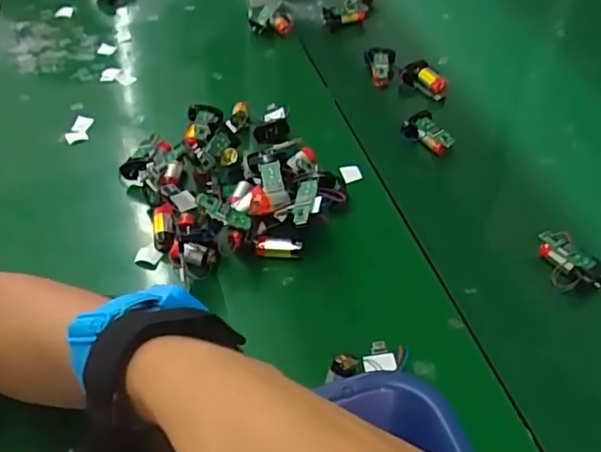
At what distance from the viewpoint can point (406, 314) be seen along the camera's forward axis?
0.523 metres

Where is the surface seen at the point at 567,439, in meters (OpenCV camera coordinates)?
(0.251, 0.200, 0.539)

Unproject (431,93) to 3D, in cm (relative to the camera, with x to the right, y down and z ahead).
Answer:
(13.5, -13.6, 59.1)

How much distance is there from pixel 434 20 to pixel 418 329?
0.385 metres

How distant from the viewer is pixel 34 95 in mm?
602

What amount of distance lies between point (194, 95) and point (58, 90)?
0.143m

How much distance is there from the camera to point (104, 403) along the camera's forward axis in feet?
0.675

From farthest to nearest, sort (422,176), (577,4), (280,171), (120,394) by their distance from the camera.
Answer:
(577,4)
(422,176)
(280,171)
(120,394)

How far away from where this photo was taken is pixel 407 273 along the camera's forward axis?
1.664 ft

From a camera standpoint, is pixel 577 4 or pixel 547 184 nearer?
pixel 547 184

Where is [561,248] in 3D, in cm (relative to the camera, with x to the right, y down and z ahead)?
(19.4, 1.7, 42.5)

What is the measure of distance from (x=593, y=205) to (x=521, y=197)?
0.220ft

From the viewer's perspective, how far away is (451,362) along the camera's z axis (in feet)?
1.732

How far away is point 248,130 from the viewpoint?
1.785ft

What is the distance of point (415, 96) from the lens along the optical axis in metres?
0.612

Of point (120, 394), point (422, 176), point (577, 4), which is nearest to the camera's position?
point (120, 394)

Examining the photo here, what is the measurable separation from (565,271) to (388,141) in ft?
0.645

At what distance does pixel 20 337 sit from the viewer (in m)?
0.270

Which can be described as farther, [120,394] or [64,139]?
[64,139]

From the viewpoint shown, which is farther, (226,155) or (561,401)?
(561,401)

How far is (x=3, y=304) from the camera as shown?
28.7cm

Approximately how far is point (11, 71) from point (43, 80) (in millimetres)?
56

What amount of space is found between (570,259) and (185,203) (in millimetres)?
289
